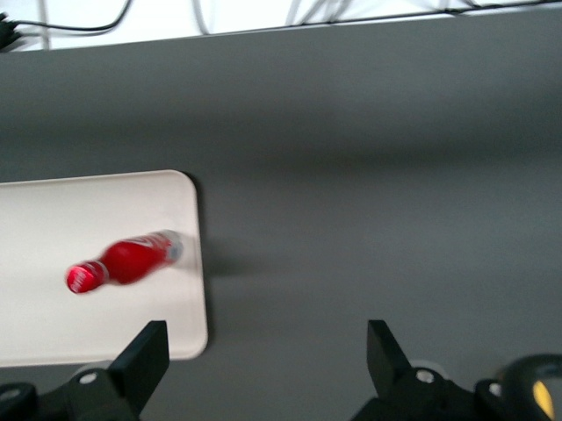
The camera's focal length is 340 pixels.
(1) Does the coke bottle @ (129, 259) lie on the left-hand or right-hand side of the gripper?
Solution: Left, I think.
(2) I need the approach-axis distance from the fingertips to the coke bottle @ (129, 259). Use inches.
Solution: Looks like 7.0 inches.
